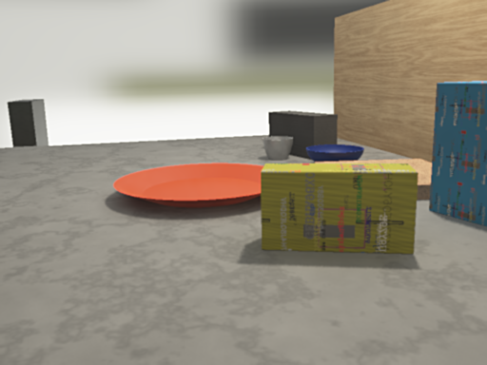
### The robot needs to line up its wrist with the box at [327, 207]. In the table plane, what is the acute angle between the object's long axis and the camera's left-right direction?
8°

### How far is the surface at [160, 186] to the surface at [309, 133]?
36.7 centimetres

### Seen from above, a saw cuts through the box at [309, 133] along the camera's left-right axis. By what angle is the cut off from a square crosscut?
28°

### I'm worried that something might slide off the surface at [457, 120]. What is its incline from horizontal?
90°

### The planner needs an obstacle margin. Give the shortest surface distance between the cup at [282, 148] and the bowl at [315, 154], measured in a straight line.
6.2 centimetres

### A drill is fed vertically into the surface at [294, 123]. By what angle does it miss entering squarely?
90°

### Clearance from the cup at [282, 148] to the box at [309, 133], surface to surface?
1.7 centimetres

